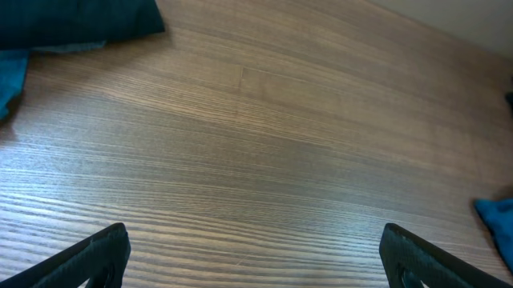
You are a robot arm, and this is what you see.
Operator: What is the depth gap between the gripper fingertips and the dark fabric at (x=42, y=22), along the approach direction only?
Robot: The dark fabric at (x=42, y=22): 0.205 m.
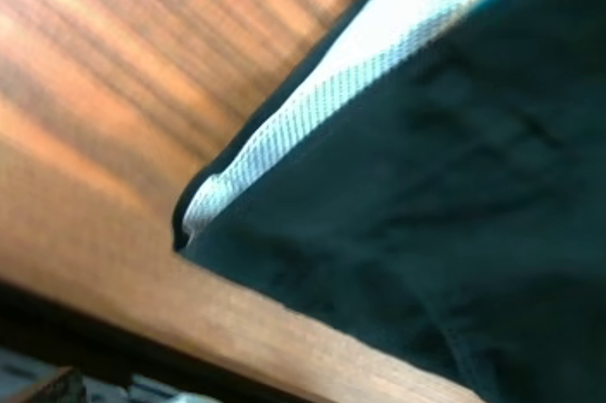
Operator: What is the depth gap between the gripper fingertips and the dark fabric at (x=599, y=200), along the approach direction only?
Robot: The dark fabric at (x=599, y=200): 0.088 m.
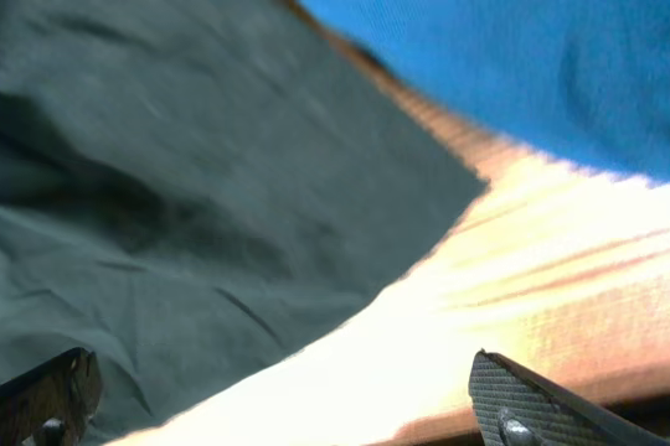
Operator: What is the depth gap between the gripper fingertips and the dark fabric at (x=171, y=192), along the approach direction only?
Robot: The dark fabric at (x=171, y=192): 0.142 m.
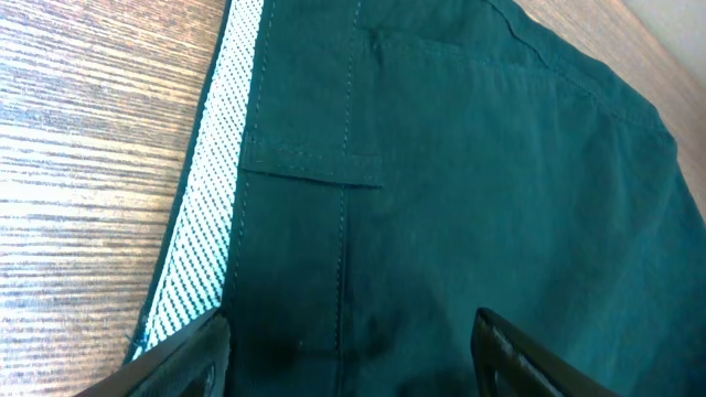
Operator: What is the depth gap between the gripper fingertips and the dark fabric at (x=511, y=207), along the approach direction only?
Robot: The dark fabric at (x=511, y=207): 0.092 m.
